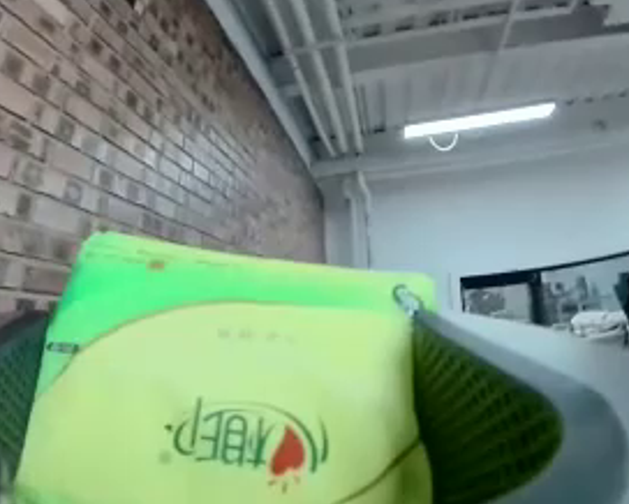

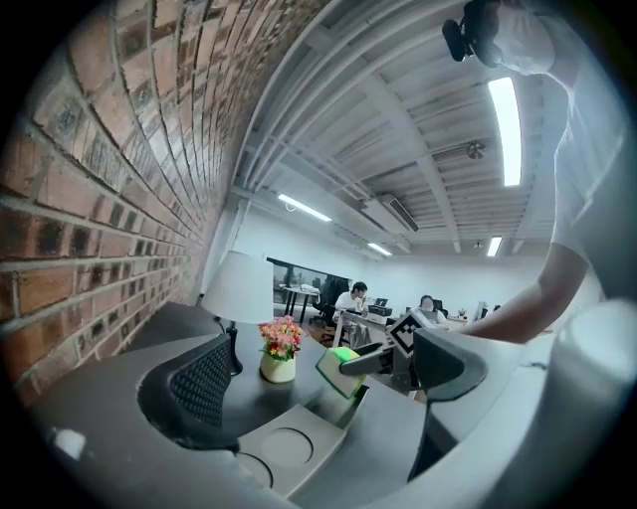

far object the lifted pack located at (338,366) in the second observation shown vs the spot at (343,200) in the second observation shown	the spot at (343,200) in the second observation shown
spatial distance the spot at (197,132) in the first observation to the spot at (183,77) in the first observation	0.21 m
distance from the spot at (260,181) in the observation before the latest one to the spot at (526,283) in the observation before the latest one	3.05 m
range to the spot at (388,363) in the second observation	0.22 m
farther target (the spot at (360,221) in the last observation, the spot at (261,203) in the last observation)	the spot at (360,221) in the last observation
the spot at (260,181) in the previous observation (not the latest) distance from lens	1.82 m
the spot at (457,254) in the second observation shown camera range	3.36 m
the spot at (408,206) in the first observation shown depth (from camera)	3.79 m
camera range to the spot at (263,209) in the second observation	3.31 m
